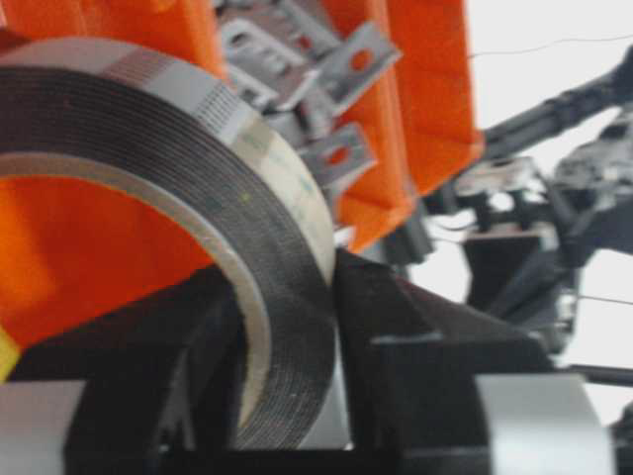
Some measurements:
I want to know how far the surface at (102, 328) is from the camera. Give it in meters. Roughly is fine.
0.10 m.

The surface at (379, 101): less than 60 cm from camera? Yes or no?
Yes.

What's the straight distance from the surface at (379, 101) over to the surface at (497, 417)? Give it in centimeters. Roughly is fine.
20 cm.

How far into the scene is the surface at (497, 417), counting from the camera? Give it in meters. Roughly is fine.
0.08 m.

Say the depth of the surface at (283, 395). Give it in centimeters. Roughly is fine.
14 cm.

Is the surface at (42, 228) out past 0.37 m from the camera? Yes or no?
No.

